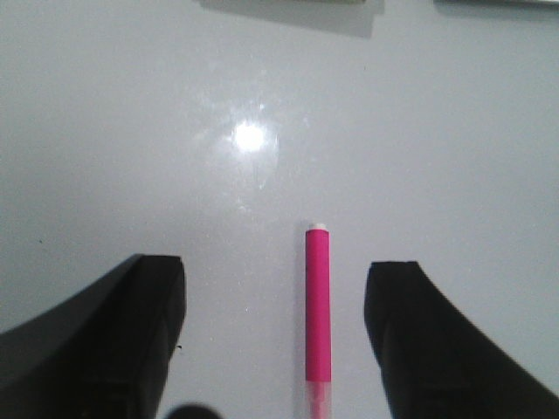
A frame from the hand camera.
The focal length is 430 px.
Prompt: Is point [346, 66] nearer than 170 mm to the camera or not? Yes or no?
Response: no

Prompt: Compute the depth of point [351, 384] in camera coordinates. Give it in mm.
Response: ~261 mm

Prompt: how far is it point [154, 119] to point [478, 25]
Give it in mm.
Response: ~282 mm

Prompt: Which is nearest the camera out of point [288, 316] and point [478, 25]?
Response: point [288, 316]

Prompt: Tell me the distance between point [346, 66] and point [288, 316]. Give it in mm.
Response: ~202 mm

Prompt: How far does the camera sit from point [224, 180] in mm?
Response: ~308 mm

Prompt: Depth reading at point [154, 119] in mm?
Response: ~325 mm

